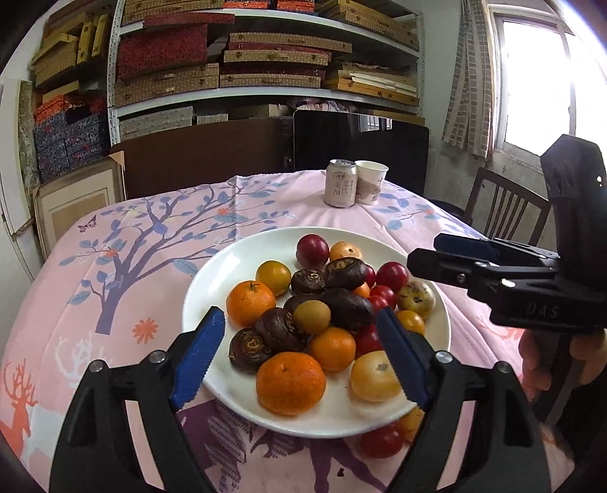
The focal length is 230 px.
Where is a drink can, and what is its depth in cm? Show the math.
Pixel: (340, 180)
Opposite edges: (325, 182), (356, 184)
Size in pixels = sqrt((356 - 325)**2 + (184 - 182)**2) = 31 px
Real size ~ 6.2 cm
Distance = focal length * real size / size in pixels = 230 * 6.2 / 31 = 46.0 cm
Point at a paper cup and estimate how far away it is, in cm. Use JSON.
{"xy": [371, 173], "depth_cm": 44.2}
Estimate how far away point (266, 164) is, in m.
1.139
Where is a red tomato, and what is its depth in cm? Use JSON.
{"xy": [384, 291], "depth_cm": 22.1}
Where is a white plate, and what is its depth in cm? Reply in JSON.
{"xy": [340, 415], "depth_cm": 13.8}
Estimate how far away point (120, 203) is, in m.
0.465
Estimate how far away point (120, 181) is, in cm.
82.4
